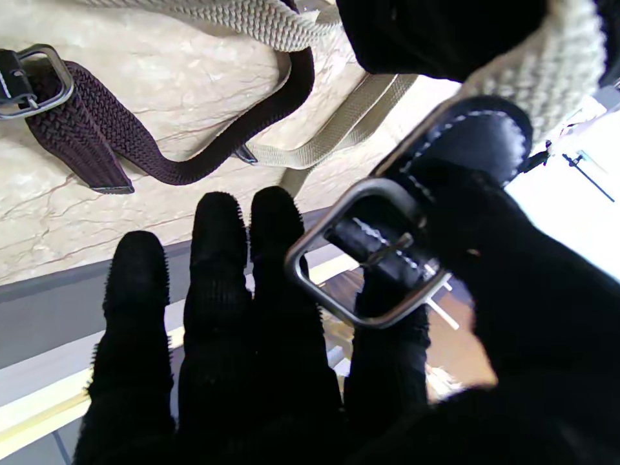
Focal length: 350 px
How far from the camera would you say the spot at column 84, row 112 is (millimeters)? Roughly is fine. Answer in a sentence.
Answer: In this image, the depth of the spot at column 84, row 112 is roughly 186 mm.
How far do you reckon the spot at column 76, row 160 is from the spot at column 614, row 240 (millimeters)? Roughly is fine. Answer in a sentence.
Answer: distance from the spot at column 76, row 160 to the spot at column 614, row 240 is roughly 4076 mm
Estimate, in the real 3D scene, the distance from the spot at column 172, row 319 to the spot at column 502, row 252. I need it in millimeters. Roughly is fine. Answer in a sentence.
Answer: The spot at column 172, row 319 and the spot at column 502, row 252 sit about 389 mm from each other.
